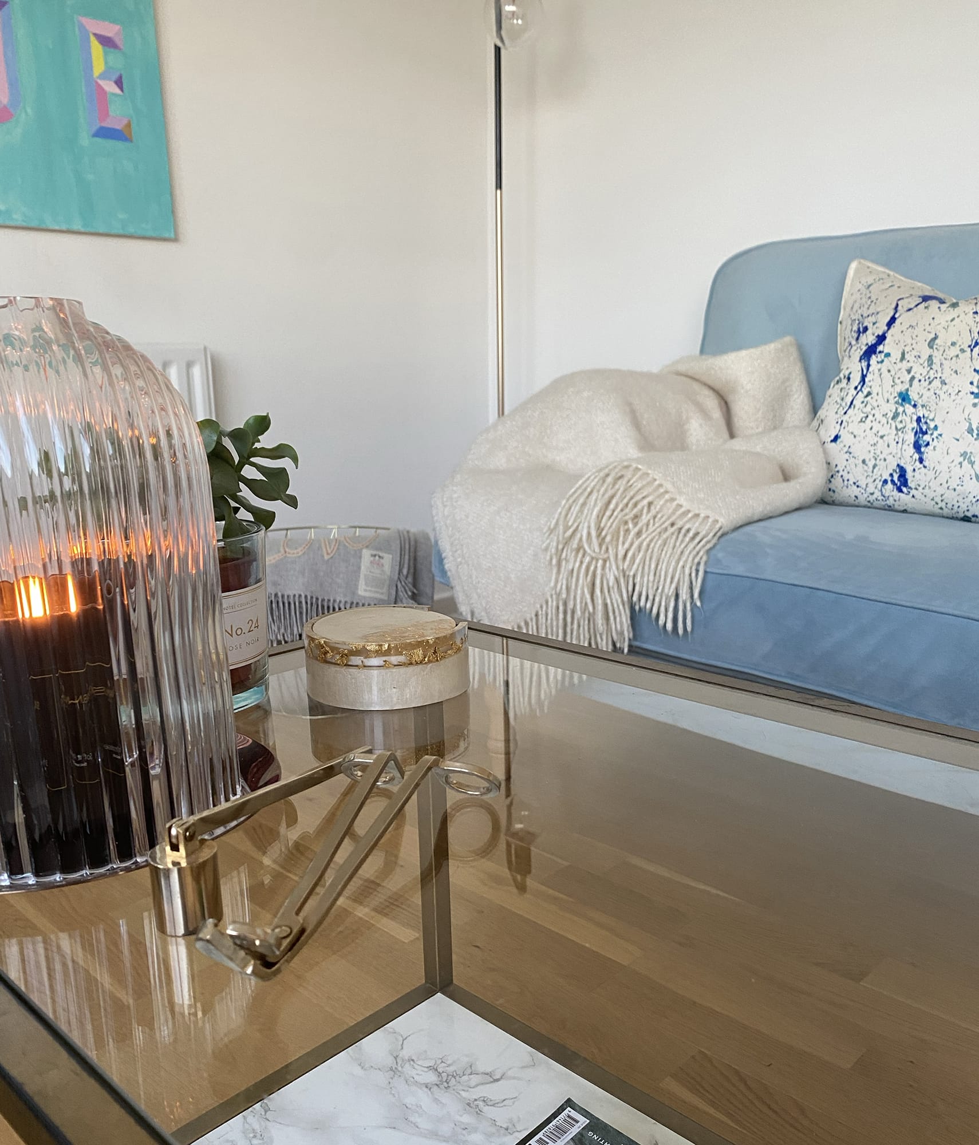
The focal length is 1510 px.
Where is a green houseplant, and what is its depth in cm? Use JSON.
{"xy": [245, 539], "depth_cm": 81.8}
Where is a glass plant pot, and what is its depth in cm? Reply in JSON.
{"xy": [245, 612], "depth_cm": 81.8}
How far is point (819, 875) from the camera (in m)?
0.694
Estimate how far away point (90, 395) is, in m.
0.676
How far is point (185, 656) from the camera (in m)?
0.699
